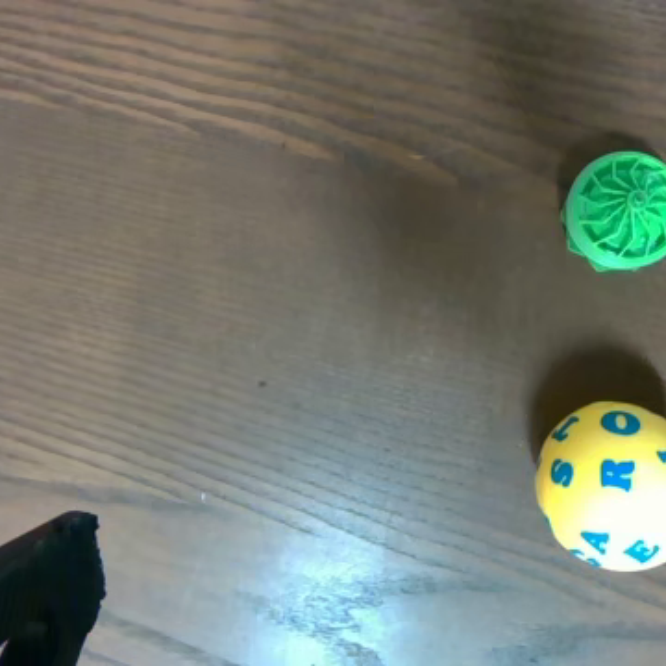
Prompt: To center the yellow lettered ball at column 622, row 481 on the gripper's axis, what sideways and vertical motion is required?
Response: 89 mm to the right and 72 mm down

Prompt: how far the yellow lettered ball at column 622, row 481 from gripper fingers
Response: approximately 153 mm

